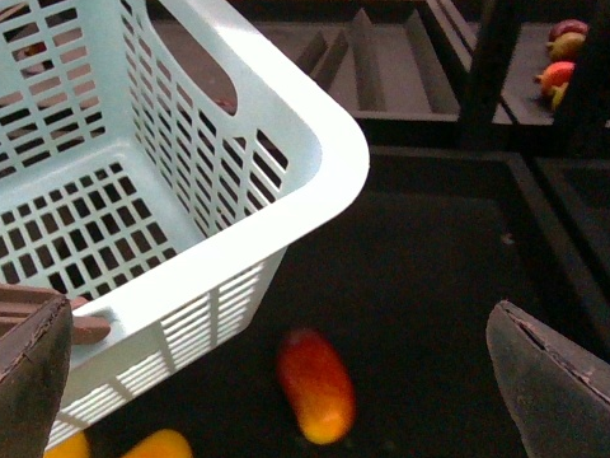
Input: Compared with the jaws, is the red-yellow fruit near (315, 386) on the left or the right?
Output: right
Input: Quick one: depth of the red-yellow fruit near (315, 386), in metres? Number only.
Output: 0.465
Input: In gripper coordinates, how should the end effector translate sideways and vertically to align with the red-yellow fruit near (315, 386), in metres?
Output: right: 0.063; down: 0.309
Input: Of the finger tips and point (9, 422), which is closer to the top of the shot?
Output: the finger tips
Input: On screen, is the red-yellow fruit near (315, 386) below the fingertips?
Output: yes
